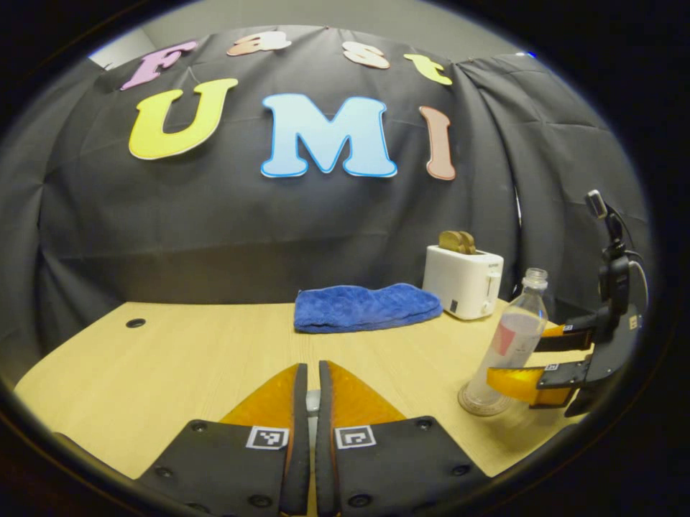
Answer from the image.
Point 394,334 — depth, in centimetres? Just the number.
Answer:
44.7
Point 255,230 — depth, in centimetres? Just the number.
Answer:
54.2
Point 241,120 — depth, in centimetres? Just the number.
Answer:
48.3
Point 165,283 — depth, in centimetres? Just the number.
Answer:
49.6
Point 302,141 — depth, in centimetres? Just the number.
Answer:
53.9
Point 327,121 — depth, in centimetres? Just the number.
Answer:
54.3
